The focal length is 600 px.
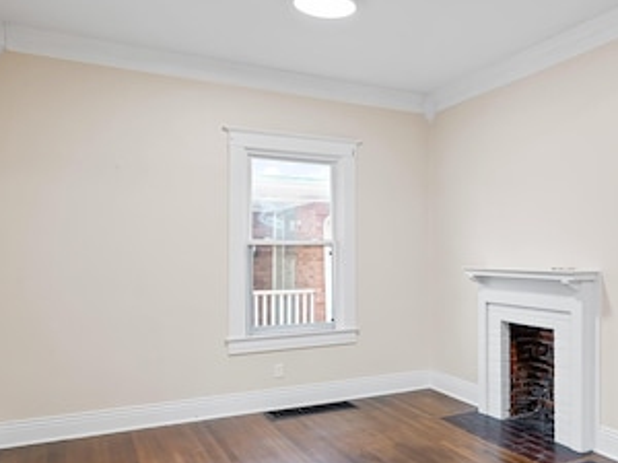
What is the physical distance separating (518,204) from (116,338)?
3.33 m

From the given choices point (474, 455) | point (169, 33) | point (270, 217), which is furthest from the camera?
point (270, 217)

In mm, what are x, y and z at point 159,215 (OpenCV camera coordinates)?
(-1131, -119, 5240)

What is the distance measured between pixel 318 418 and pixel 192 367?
1.11m

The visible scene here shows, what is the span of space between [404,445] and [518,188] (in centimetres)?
222

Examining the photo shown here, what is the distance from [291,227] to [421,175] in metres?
1.44

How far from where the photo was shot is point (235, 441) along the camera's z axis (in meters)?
4.61

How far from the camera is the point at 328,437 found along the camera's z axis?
15.0 feet

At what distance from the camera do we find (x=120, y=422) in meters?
5.03

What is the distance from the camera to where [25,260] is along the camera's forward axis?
4907 mm

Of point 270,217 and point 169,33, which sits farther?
point 270,217

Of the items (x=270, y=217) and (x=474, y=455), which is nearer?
(x=474, y=455)

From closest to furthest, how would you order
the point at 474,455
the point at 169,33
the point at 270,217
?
the point at 474,455, the point at 169,33, the point at 270,217

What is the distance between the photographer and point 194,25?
4.56 meters

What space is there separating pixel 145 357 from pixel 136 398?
1.06 feet

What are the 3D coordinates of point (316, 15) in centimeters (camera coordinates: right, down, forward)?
(8, -138, 404)

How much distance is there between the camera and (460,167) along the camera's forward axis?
18.3 ft

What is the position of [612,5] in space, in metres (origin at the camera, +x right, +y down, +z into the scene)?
(1.93, -1.45, 3.60)

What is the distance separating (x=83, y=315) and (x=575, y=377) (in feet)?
12.0

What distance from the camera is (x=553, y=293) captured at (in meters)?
4.07

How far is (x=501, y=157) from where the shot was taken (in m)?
4.96

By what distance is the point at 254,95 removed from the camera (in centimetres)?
551

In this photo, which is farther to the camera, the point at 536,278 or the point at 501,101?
the point at 501,101
